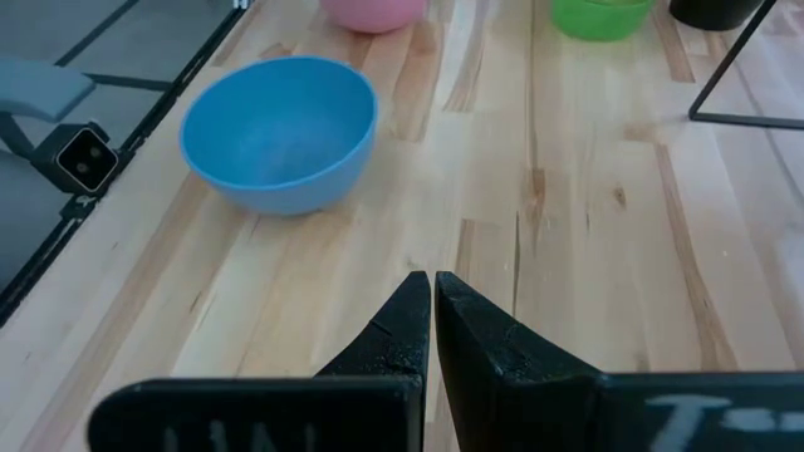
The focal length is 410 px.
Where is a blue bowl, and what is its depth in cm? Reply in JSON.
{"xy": [278, 127], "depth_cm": 37.8}
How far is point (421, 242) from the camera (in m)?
0.322
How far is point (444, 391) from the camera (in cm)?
25.8
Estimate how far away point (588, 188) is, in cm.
34.6
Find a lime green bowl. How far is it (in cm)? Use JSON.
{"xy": [591, 20], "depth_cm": 45.5}
